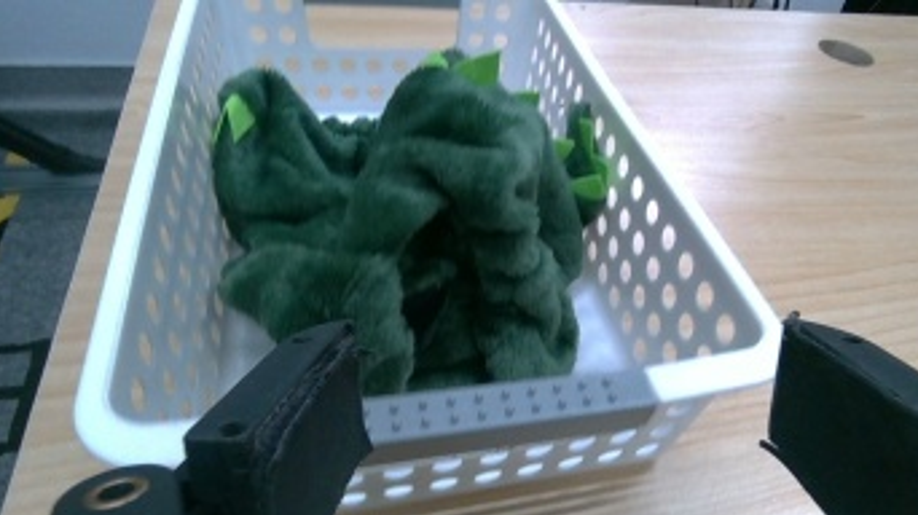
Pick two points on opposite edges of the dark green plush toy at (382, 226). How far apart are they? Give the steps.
Actual size ≈ 15.0 cm
Edge pixels: (236, 238), (597, 210)
Size in the image = √((597 - 236)² + (238 - 210)²) = 362 px
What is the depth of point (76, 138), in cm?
120.6
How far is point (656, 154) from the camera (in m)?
0.215
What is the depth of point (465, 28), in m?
0.314
